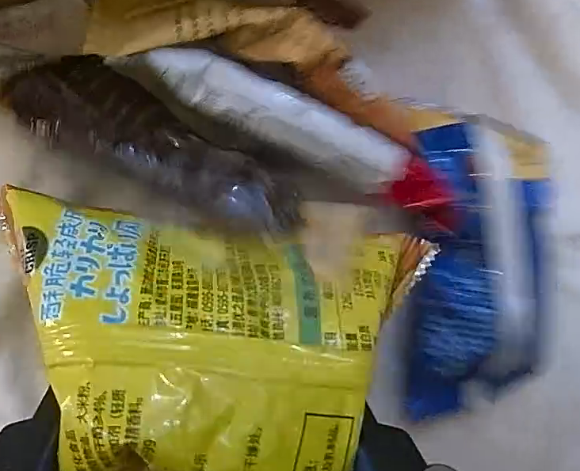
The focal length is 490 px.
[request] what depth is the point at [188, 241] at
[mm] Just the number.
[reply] 99
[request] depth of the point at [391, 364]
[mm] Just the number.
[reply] 160
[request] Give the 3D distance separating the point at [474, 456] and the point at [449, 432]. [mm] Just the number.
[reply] 19
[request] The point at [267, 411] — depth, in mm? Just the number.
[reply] 84
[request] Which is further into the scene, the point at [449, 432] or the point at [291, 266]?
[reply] point at [449, 432]
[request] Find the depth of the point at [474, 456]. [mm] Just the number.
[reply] 172
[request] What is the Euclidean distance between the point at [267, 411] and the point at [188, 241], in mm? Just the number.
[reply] 38
